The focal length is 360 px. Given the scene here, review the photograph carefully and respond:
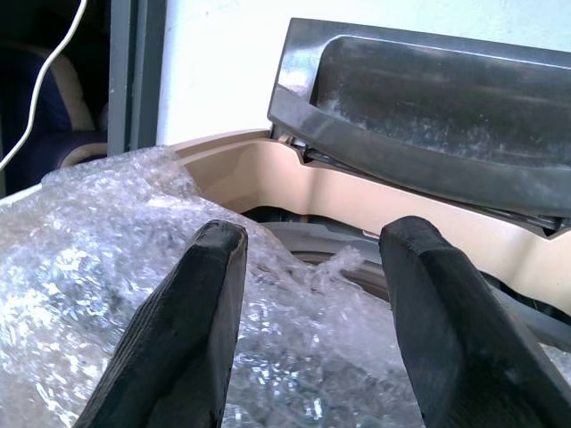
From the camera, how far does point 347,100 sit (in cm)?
44.5

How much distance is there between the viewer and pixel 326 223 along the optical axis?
1.626ft

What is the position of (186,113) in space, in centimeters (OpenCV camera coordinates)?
(-20.2, -19.2, 72.6)

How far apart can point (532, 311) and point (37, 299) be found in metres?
0.493

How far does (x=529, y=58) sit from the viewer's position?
0.383 meters

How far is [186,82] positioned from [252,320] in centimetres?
65.7

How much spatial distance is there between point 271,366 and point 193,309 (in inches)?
3.47

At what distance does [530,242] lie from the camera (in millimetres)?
401

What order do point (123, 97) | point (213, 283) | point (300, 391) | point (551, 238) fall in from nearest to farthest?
1. point (213, 283)
2. point (300, 391)
3. point (551, 238)
4. point (123, 97)

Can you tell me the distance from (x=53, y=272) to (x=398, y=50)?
0.411 metres

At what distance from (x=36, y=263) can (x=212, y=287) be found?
0.134 meters

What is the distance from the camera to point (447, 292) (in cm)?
6.7

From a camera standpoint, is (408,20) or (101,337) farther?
(408,20)

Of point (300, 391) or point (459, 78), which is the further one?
point (459, 78)

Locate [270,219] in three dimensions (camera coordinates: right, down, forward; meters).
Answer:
(-0.022, 0.015, 0.506)

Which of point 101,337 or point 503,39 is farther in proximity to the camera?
point 503,39

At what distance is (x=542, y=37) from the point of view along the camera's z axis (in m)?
0.468

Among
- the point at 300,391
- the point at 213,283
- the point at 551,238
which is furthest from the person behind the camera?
the point at 551,238

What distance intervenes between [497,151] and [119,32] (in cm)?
69.3

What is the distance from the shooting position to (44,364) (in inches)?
5.50

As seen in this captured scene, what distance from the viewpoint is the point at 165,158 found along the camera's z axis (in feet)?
0.890

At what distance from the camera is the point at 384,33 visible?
435 mm

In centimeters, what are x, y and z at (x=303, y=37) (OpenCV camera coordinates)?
(2.2, -22.0, 46.4)
